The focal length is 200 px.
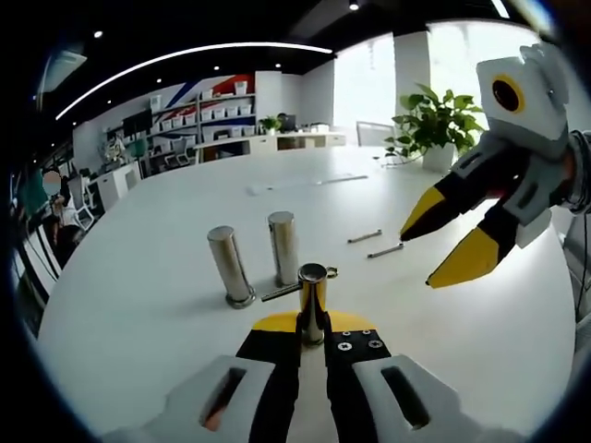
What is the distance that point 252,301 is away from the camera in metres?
0.15

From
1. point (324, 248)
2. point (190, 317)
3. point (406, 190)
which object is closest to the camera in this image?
point (190, 317)

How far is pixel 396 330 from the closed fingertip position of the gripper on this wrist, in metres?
0.07

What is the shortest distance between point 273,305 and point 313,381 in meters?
0.07

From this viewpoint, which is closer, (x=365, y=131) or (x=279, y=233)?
(x=279, y=233)

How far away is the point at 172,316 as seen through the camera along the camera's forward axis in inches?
4.93

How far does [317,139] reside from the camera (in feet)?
10.73

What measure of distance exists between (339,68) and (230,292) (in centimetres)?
482.3

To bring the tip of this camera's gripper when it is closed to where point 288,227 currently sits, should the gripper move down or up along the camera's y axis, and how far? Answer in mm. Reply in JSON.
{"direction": "up", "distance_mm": 57}

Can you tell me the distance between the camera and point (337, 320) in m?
0.09

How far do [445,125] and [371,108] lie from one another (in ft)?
10.11

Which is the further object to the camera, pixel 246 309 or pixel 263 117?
pixel 263 117

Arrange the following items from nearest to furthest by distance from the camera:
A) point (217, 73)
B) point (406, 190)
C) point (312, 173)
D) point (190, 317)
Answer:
point (190, 317) < point (406, 190) < point (312, 173) < point (217, 73)

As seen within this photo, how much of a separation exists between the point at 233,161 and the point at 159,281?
70.8 centimetres

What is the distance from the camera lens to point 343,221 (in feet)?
0.89

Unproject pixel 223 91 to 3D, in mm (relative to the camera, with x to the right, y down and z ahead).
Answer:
(-2292, -3591, 3981)

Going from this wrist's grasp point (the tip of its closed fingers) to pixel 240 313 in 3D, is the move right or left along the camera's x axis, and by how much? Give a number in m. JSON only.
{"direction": "left", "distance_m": 0.058}

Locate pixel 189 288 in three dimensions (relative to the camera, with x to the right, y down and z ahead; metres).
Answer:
(-0.114, 0.061, 0.157)

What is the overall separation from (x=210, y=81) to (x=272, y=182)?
18.377 ft

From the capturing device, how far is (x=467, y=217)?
0.29m

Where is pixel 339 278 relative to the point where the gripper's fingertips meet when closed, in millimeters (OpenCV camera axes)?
(25, -10, 60)

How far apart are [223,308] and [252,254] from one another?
7.7cm

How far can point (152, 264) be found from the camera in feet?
0.59

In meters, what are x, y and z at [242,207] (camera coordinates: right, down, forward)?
(-0.112, -0.031, 0.318)

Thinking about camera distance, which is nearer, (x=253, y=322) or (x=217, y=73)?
(x=253, y=322)

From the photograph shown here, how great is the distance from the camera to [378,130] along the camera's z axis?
1527 millimetres

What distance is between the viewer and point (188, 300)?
0.14 meters
